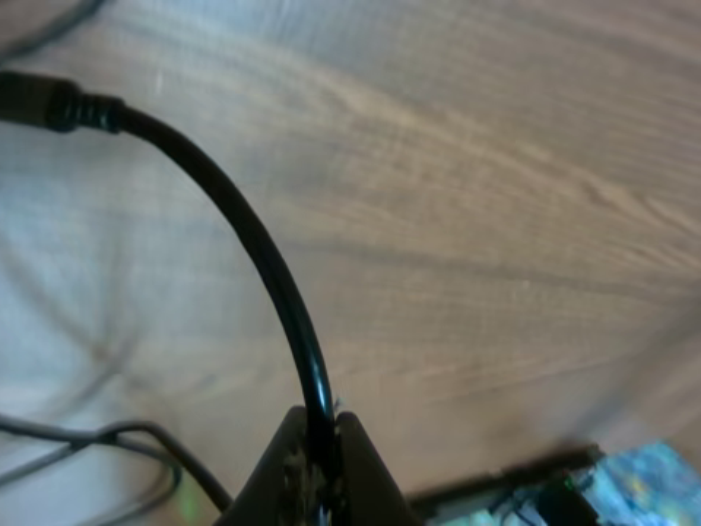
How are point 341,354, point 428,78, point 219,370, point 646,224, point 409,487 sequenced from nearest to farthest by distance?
point 428,78 → point 219,370 → point 341,354 → point 646,224 → point 409,487

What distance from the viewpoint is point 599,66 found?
23.4 cm

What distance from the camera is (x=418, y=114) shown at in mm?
201

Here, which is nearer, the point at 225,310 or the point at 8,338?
the point at 8,338

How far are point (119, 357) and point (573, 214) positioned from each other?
0.274m

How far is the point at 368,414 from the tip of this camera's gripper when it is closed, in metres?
0.265

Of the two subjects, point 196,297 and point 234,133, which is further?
point 196,297

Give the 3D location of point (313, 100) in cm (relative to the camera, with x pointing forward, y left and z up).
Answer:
(17.5, 1.4, 6.0)

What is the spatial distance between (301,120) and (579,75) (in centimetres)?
14.4

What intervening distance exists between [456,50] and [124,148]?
0.430 feet

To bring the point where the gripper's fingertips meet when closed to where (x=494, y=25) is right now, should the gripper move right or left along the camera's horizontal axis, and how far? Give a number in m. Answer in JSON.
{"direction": "right", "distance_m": 0.063}

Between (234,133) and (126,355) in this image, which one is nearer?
(234,133)

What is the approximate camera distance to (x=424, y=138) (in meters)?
0.211

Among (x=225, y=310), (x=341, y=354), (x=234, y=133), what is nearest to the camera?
(x=234, y=133)

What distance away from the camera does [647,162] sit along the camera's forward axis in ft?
1.015

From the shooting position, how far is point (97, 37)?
0.131m

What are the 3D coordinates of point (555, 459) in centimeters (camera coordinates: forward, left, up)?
(67.0, -28.6, -27.4)

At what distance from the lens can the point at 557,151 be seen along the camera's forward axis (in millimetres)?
259

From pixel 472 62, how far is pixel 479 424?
36.7cm

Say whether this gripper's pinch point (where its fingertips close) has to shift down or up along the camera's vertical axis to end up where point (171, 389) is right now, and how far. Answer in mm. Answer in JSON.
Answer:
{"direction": "down", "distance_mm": 30}

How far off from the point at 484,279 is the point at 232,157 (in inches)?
7.51

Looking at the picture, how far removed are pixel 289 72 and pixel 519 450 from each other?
56.0 centimetres

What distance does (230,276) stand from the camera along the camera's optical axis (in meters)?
0.208

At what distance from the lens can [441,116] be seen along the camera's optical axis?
0.208 m

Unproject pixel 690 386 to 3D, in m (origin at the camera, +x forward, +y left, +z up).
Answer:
(0.801, -0.560, -0.204)

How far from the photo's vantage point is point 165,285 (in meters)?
0.195

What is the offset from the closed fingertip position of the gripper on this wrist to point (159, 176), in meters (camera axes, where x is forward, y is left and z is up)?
(0.070, 0.062, 0.065)
